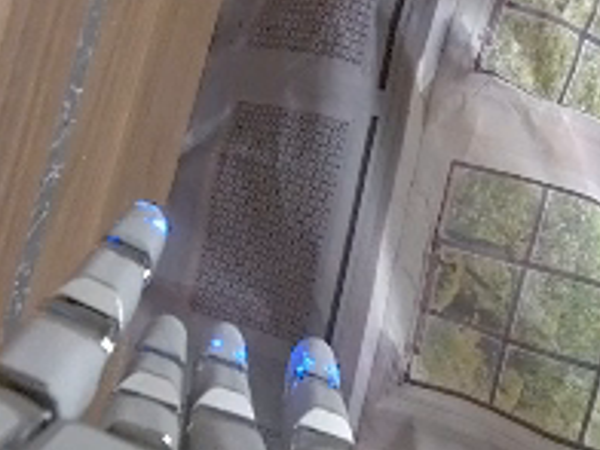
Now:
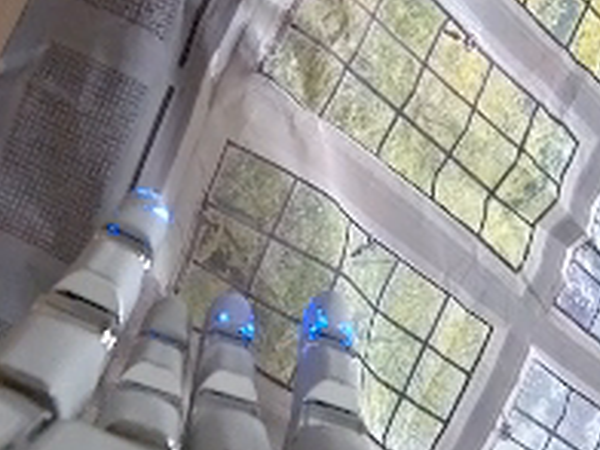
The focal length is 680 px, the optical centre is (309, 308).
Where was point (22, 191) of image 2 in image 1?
[231, 271]
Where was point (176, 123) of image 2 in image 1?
[387, 156]
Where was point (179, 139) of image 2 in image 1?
[392, 173]
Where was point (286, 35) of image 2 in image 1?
[501, 17]
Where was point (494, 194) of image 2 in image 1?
out of view
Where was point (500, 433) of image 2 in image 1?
out of view
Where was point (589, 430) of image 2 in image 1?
out of view
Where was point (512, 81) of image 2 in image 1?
out of view
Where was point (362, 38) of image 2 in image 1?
out of view
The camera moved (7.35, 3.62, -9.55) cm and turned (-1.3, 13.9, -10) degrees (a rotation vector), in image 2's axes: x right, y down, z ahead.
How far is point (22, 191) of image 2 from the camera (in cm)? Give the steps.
Same point in image 1: (231, 271)
Lens distortion: small, but non-square pixels can throw off triangulation
Depth ≈ 61.9 cm
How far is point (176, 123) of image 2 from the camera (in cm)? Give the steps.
Same point in image 1: (387, 156)
Lens distortion: small, but non-square pixels can throw off triangulation
Depth ≈ 62.1 cm
